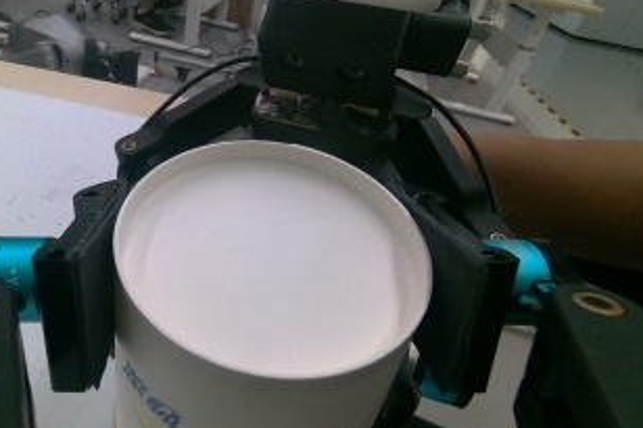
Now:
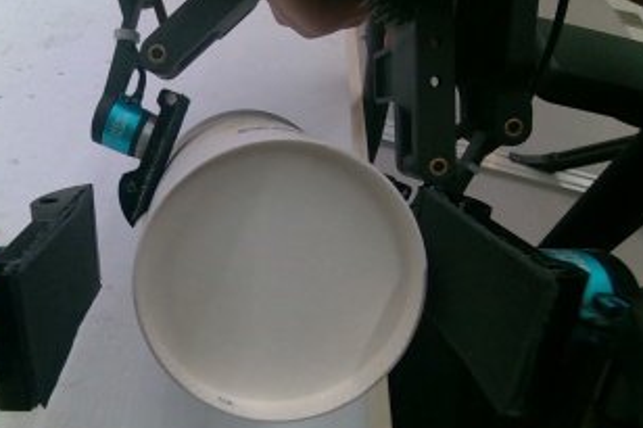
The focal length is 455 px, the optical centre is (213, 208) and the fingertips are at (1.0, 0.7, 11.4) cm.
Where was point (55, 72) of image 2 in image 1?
[54, 222]
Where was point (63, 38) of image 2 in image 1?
[65, 191]
